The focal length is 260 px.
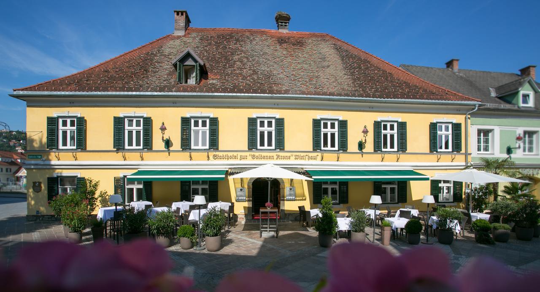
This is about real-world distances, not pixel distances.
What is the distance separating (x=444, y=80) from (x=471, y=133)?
577cm

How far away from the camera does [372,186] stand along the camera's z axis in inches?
543

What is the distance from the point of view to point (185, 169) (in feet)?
42.3

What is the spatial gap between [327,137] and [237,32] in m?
10.1

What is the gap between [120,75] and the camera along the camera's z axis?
1378cm

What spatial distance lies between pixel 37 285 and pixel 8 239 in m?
12.7

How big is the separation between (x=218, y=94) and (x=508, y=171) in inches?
642

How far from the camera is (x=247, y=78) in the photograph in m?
14.1

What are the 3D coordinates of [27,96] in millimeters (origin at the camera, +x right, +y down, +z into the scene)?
(-11597, -2362, 12445)

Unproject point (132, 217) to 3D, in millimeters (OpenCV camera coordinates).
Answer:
(-4319, 2249, 8156)

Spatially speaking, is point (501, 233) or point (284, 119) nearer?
point (501, 233)

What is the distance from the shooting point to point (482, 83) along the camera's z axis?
20.0m

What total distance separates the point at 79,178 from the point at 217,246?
351 inches

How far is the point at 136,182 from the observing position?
42.9 feet

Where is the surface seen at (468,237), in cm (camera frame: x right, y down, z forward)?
(806, 369, 1054)

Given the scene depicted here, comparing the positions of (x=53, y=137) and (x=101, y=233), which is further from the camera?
(x=53, y=137)

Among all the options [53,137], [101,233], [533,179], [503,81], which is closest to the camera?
[101,233]

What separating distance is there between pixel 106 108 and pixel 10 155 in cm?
6929

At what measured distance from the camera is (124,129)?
13.0 metres

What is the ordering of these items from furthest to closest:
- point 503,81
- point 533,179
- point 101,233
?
point 503,81
point 533,179
point 101,233

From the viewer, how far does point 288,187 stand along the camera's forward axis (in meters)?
13.3

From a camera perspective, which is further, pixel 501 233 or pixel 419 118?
pixel 419 118

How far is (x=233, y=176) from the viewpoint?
1076 centimetres
